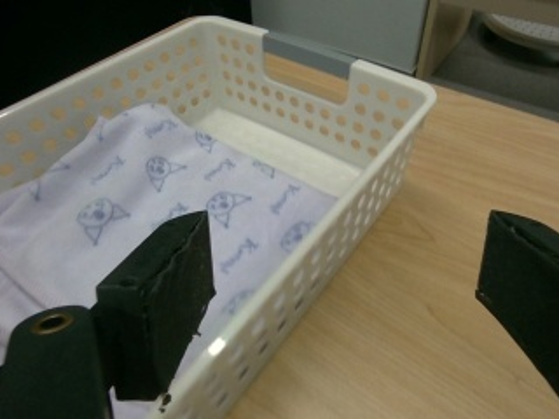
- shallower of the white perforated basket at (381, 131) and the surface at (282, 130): white perforated basket at (381, 131)
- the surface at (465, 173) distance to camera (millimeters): 290
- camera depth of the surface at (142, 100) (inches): 12.0
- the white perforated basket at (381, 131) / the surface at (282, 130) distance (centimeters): 9.7
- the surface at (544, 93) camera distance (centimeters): 127.6
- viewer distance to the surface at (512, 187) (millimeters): 277
